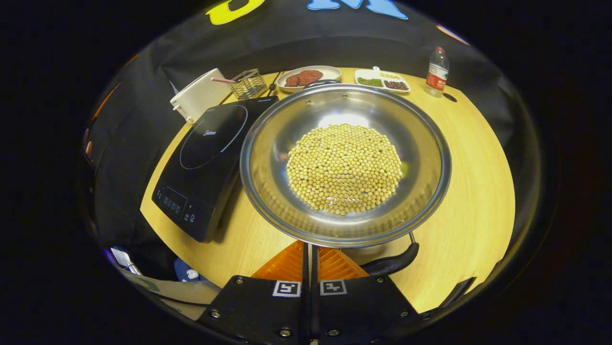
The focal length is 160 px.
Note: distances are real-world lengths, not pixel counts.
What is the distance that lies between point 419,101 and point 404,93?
0.168ft

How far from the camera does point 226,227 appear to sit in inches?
8.54

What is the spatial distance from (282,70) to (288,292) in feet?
2.452

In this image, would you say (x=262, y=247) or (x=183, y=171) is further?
(x=183, y=171)

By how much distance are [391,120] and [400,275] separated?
251 mm

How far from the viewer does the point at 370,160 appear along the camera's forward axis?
0.627 ft

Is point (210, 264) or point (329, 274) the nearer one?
point (329, 274)

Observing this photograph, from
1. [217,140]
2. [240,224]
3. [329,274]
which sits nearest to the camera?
[329,274]

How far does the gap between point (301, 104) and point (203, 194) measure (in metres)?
0.218

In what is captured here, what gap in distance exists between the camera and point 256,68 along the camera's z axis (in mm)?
506

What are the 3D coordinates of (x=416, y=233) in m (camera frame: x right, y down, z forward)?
(0.151, 0.090, 0.159)

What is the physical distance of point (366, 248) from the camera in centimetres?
16.7

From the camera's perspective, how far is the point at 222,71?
1.641 feet

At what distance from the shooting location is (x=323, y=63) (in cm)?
44.6

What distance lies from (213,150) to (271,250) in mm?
220

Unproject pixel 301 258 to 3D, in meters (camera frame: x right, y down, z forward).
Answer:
(-0.004, 0.070, 0.101)

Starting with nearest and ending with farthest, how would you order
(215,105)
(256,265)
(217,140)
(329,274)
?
1. (329,274)
2. (256,265)
3. (217,140)
4. (215,105)

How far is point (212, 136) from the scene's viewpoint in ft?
0.885

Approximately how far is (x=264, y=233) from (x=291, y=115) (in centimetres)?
20.2

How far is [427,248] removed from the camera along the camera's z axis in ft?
0.464

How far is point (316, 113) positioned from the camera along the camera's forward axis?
0.224 meters

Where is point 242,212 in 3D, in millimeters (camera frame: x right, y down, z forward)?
(-105, 66, 228)

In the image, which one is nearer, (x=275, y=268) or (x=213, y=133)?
(x=275, y=268)
